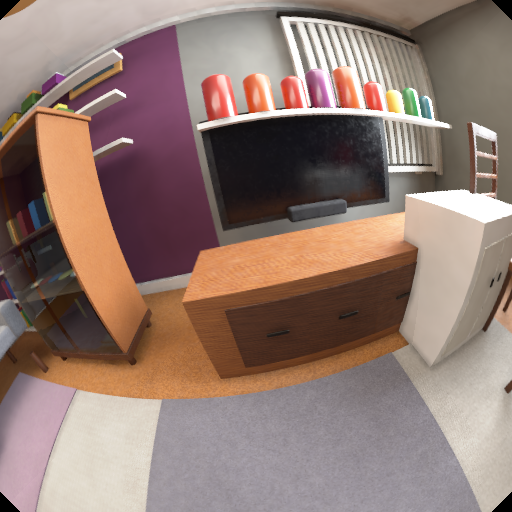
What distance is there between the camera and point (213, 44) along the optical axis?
113.0 centimetres

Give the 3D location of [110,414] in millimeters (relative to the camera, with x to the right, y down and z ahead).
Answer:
(-823, 897, 737)

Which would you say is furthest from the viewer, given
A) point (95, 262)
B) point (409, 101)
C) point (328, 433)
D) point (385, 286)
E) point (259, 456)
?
point (409, 101)

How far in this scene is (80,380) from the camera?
95.2 cm

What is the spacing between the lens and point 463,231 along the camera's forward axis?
0.493m

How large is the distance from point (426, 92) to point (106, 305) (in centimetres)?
353.1

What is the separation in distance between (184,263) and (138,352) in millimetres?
956

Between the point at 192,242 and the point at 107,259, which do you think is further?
the point at 192,242

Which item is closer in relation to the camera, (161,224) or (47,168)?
(47,168)

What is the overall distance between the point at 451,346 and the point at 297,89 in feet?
5.643

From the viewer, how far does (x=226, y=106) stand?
1.041 meters

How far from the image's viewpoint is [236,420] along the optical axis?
2.416ft

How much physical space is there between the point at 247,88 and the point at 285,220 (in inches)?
45.67

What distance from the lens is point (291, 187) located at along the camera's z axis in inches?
53.86

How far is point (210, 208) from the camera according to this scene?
1758 millimetres

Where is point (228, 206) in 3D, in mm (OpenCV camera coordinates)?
(-186, -335, 1383)

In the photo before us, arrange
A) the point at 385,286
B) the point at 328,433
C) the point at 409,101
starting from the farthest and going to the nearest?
the point at 409,101
the point at 385,286
the point at 328,433

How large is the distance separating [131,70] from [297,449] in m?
2.825

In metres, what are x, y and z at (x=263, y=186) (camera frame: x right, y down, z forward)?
(0.050, -0.465, 1.350)

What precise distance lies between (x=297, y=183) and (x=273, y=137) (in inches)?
13.98

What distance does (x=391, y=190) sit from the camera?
182.1 cm

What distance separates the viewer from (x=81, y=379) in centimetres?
96.2
